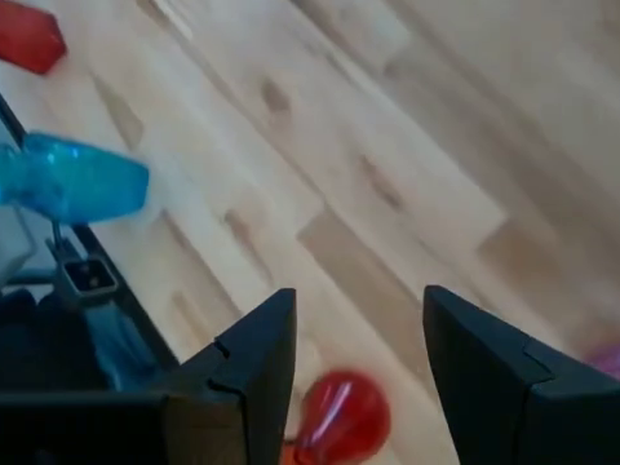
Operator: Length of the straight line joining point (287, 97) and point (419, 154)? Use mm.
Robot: Roughly 123 millimeters in a straight line.
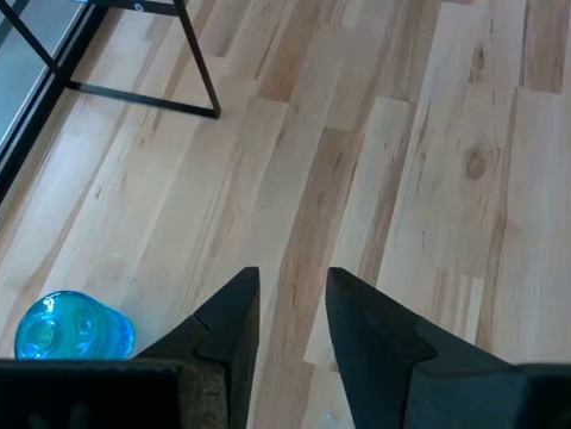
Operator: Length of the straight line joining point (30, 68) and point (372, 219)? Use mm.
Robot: Roughly 1807 millimeters in a straight line.
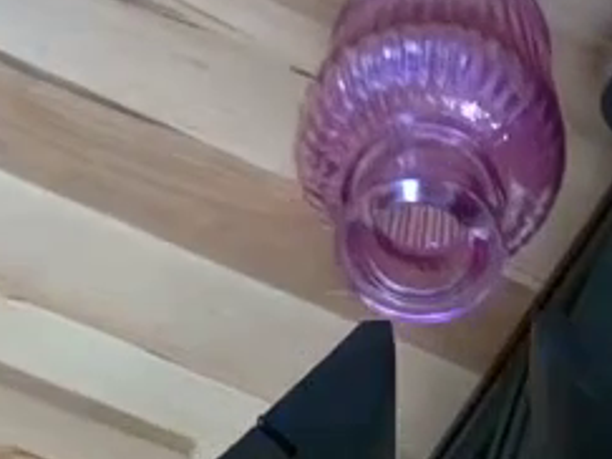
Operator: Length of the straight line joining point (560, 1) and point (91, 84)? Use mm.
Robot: Roughly 154 millimeters in a straight line.
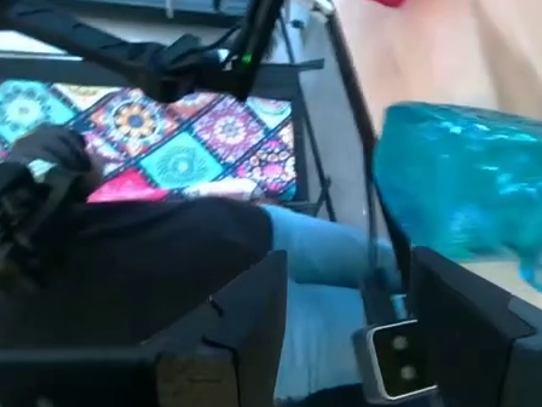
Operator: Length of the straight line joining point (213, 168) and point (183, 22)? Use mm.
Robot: Roughly 940 millimeters in a straight line.
